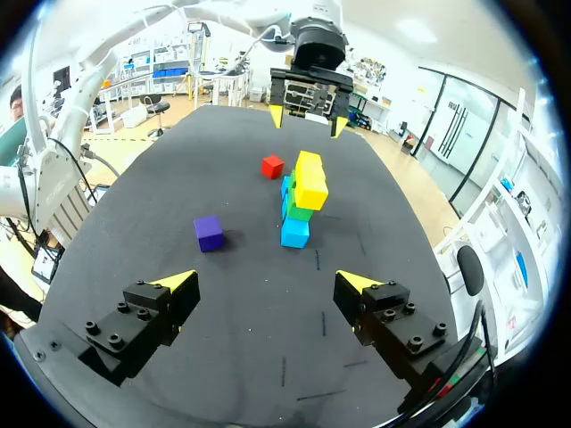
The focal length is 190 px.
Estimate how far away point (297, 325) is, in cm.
17.6
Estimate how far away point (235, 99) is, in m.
2.541
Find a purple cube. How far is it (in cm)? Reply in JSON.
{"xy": [210, 232], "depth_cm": 20.9}
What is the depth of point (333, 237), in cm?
27.8
